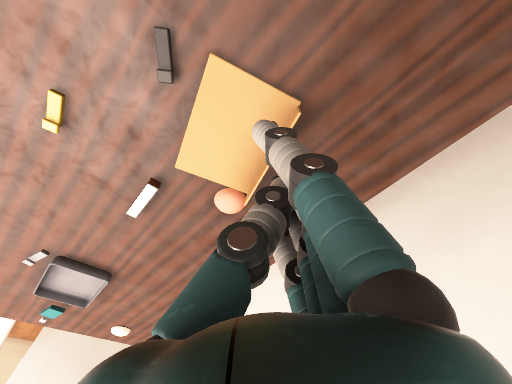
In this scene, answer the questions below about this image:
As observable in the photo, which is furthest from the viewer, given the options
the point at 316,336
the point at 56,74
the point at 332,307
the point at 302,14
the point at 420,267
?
the point at 420,267

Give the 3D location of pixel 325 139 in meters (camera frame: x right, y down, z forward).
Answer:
(0.099, -0.075, 0.309)

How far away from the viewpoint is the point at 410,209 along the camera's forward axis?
0.820 meters

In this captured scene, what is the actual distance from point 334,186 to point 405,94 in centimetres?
29.4

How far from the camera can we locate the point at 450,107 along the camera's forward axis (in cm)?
28.9

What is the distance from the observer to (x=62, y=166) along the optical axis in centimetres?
31.7

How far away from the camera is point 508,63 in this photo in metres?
0.260

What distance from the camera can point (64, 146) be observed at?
299 millimetres

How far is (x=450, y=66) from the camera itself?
25.9cm

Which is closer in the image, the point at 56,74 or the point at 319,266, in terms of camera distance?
the point at 319,266

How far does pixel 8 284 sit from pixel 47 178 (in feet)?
1.207

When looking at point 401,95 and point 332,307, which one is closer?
point 332,307

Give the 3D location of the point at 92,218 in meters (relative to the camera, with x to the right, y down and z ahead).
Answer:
(-0.286, 0.046, 0.380)

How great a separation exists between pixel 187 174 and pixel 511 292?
31.71 inches

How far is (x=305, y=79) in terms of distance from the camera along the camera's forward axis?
0.261 meters

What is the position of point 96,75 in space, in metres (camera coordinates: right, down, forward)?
(-0.183, -0.134, 0.249)

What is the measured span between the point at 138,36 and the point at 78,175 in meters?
0.223

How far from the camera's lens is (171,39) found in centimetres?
23.2

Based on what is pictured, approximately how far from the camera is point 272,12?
22.2cm

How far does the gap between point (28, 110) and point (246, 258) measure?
356mm

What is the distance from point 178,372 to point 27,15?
34.8cm

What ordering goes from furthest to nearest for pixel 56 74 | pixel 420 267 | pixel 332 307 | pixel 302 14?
1. pixel 420 267
2. pixel 56 74
3. pixel 302 14
4. pixel 332 307

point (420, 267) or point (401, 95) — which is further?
point (420, 267)
